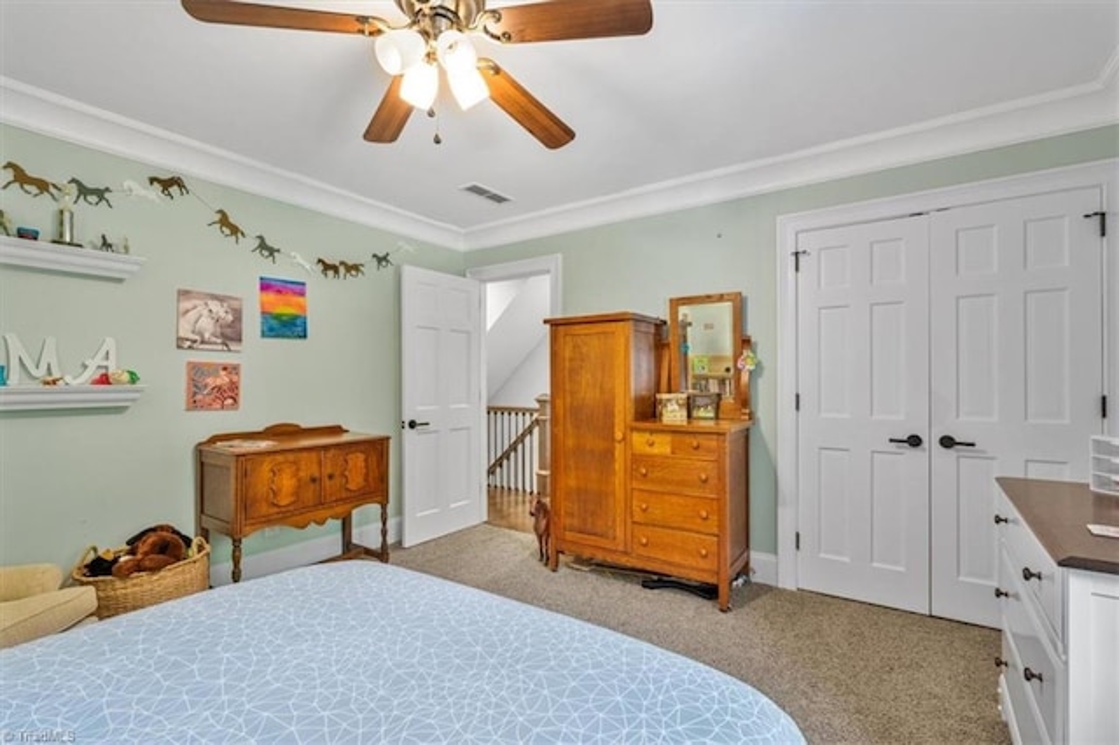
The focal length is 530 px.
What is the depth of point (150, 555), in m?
2.695
